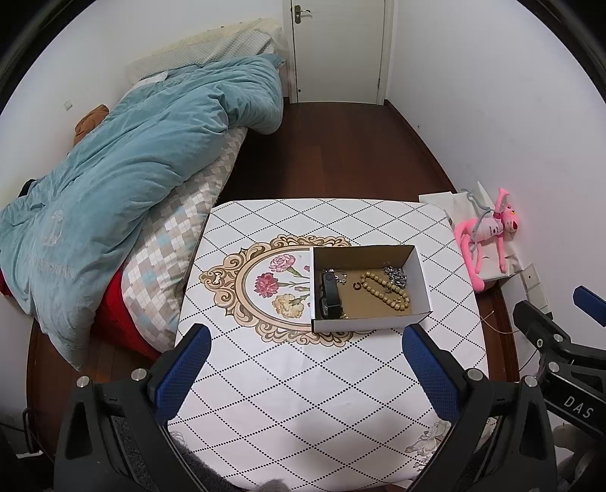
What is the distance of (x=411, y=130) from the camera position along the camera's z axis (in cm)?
151.0

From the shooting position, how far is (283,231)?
0.480 metres

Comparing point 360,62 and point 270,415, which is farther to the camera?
point 360,62

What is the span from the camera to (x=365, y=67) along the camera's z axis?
5.195ft

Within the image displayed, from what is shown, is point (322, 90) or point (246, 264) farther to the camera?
point (322, 90)

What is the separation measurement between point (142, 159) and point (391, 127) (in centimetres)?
189.3

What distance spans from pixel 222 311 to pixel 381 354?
28.3 centimetres

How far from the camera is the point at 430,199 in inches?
33.77

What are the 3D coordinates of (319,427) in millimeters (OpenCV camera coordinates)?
(21, 257, 281)

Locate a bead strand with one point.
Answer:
[386, 292]

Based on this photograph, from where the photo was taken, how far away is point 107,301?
0.349 m

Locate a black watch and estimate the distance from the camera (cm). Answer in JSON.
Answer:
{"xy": [330, 294], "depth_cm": 34.6}

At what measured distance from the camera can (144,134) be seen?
0.436 m

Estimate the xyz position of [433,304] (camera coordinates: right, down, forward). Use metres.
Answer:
(0.239, 0.088, 0.380)

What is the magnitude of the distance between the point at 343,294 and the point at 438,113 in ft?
4.617

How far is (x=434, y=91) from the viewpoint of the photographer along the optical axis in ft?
3.387

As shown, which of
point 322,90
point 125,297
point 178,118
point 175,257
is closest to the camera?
point 125,297

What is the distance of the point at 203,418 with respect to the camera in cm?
28.5

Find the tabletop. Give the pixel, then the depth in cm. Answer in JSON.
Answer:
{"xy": [303, 379], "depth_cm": 32.6}

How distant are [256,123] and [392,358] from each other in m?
0.964
